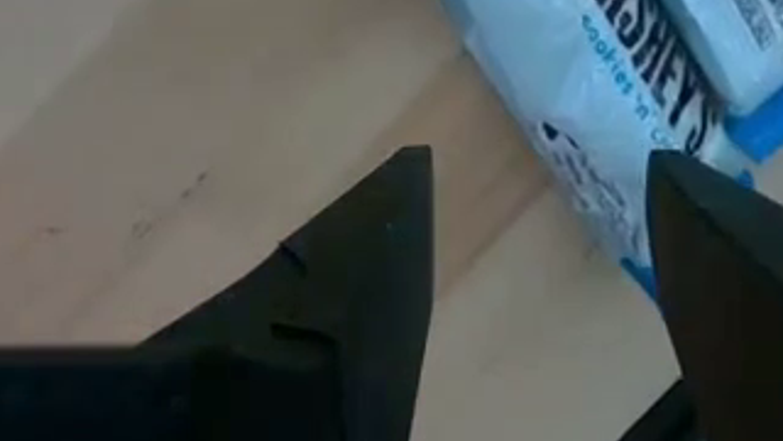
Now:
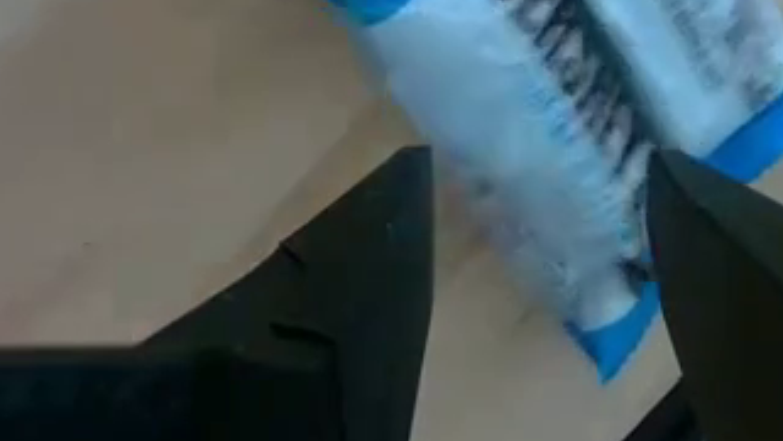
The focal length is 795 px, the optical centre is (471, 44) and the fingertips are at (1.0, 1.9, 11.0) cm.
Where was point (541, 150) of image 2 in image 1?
[602, 97]
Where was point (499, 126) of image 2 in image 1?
[565, 74]
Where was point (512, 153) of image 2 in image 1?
[576, 99]
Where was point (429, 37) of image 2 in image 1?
out of view
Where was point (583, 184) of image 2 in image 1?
[640, 130]
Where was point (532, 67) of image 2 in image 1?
[595, 20]
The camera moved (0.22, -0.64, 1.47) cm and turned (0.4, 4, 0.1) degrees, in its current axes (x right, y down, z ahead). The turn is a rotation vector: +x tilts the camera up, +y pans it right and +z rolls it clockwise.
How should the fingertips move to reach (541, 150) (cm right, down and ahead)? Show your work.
In image 1: (602, 97)
Lens distortion: small
With the camera's turn undone = (602, 97) rotated by (-0.4, -4, -0.1) degrees = (546, 102)
Shift in y = 102 − 150 = -48 px
Pixels from centre = 102 − 44 = 58 px
Depth = (focal length × move down − pixels from centre × move ahead) ÷ shift = (795 × (-0.64) − 58 × 1.47) ÷ (-48) = (-508.8 − 85.26) ÷ (-48) = -594.06 ÷ (-48) = 12.4 cm
Right of the camera = (x − centre x) × depth ÷ focal length = (541 − 471) × 12.4 ÷ 795 = 1.1 cm
Down from the camera = (y − centre y) × depth ÷ focal length = (150 − 44) × 12.4 ÷ 795 = 1.7 cm
Offset = (right, down, depth) − fingertips = (1.1, 1.7, 12.4) − (1.0, 1.9, 11.0) = (0.1, -0.2, 1.4) cm
Between the fingers? maybe
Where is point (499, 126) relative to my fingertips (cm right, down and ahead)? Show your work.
In image 1: (565, 74)
Lens distortion: small
With the camera's turn undone = (565, 74) rotated by (-0.4, -4, -0.1) degrees = (509, 79)
Shift in y = 79 − 126 = -47 px
Pixels from centre = 79 − 44 = 35 px
Depth = (focal length × move down − pixels from centre × move ahead) ÷ shift = (795 × (-0.64) − 35 × 1.47) ÷ (-47) = (-508.8 − 51.45) ÷ (-47) = -560.25 ÷ (-47) = 11.9 cm
Right of the camera = (x − centre x) × depth ÷ focal length = (499 − 471) × 11.9 ÷ 795 = 0.4 cm
Down from the camera = (y − centre y) × depth ÷ focal length = (126 − 44) × 11.9 ÷ 795 = 1.2 cm
Offset = (right, down, depth) − fingertips = (0.4, 1.2, 11.9) − (1.0, 1.9, 11.0) = (-0.6, -0.7, 0.9) cm
Between the fingers? maybe
